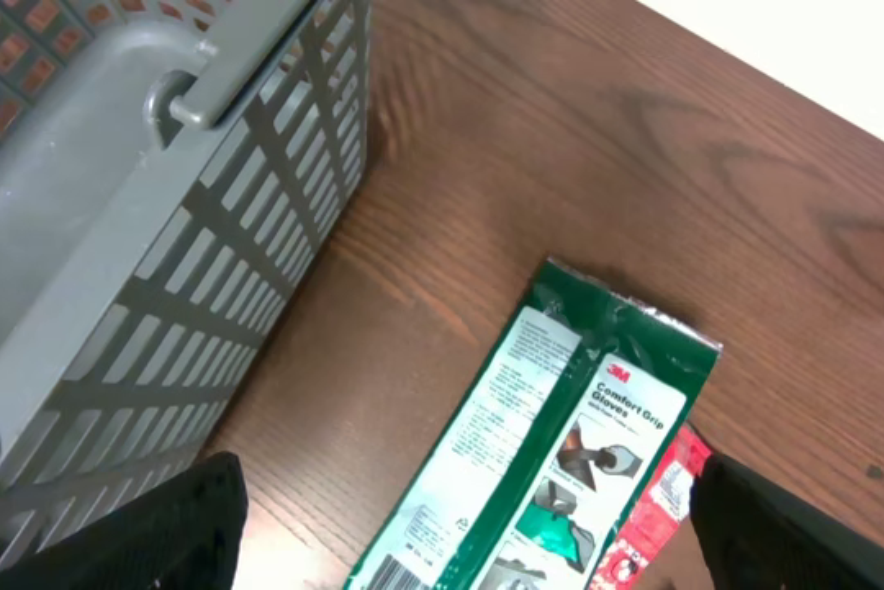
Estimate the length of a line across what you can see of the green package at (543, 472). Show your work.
Real size ≈ 13.4 cm
Edge pixels: (452, 416), (623, 522)
Apparent size = √((623 − 452)² + (522 − 416)²) = 201 px
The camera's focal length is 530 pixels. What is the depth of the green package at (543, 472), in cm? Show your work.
Depth = focal length × real size / apparent size = 530 × 13.4 / 201 = 35.3 cm
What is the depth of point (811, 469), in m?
0.408
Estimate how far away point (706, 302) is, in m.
0.430
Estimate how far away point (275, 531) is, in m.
0.370
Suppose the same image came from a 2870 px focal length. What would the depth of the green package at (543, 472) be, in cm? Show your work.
Depth = focal length × real size / apparent size = 2870 × 13.4 / 201 = 191.3 cm
